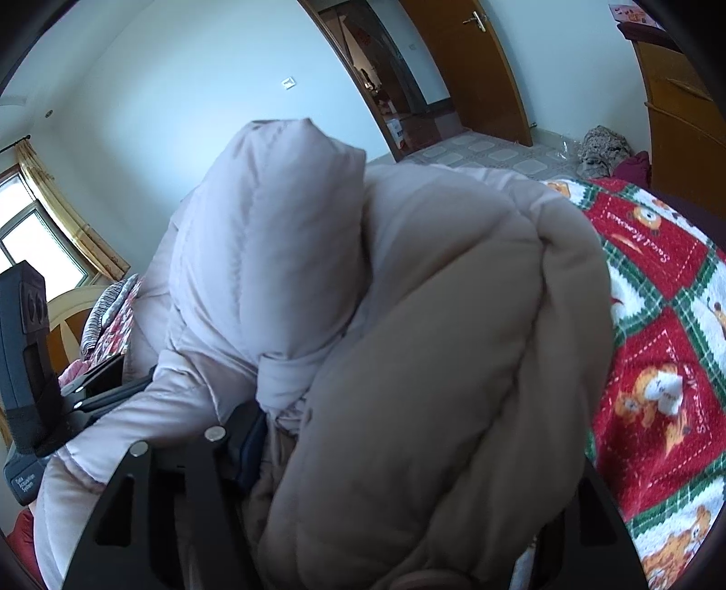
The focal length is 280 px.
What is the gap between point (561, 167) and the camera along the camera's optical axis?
3.524ft

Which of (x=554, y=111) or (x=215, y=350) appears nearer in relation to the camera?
(x=215, y=350)

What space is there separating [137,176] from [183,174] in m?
0.51

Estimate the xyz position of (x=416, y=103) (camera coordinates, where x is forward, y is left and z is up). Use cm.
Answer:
(296.3, -83.4, 281.1)

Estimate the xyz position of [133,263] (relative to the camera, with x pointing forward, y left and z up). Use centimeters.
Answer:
(209.3, 220.9, 46.3)

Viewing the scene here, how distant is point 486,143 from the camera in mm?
1746

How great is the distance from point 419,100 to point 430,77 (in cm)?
44.2

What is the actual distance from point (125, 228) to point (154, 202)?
476 millimetres

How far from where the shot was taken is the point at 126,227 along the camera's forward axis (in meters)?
1.98

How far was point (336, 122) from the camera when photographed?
6.152 ft

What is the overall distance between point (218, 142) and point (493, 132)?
2.27 m

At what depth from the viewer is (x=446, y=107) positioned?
2973 millimetres

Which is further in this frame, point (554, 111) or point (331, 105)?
point (331, 105)

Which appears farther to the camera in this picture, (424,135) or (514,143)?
(424,135)

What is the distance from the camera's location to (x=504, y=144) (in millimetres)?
1602

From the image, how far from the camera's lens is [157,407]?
84mm

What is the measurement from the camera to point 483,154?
64.37 inches

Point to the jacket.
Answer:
(272,236)
